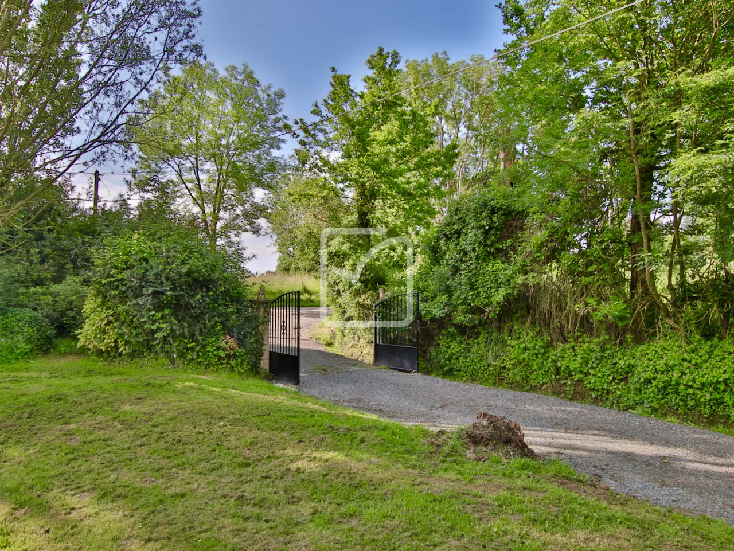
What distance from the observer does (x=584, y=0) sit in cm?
642

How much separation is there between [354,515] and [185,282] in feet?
20.7

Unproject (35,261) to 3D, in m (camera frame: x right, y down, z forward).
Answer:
(-7.85, -0.34, 10.30)

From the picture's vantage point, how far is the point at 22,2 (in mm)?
4137

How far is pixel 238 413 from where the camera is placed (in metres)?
5.00

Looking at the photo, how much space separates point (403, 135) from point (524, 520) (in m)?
11.0

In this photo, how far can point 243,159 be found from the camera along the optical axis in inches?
615

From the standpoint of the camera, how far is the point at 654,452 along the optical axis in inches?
191

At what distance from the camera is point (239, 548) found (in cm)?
243

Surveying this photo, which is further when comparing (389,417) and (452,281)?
(452,281)

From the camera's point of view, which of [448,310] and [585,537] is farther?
[448,310]

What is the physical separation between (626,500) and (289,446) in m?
2.85

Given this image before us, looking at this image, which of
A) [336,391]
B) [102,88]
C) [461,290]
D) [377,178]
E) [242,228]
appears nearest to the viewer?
[102,88]

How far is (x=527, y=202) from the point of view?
780cm

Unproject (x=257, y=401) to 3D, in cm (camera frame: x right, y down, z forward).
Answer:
(-143, 164, 569)

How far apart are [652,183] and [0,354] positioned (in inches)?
453

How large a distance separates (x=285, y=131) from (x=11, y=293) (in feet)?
27.8

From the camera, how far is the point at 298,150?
43.0 feet

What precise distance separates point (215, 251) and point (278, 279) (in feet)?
42.6

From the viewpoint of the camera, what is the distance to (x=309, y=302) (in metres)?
21.4

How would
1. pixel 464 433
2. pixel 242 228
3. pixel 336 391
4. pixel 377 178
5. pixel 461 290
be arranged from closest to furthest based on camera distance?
pixel 464 433
pixel 336 391
pixel 461 290
pixel 377 178
pixel 242 228

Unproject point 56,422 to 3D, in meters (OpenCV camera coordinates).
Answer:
(-3.23, 1.53, 4.52)

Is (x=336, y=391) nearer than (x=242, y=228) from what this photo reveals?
Yes
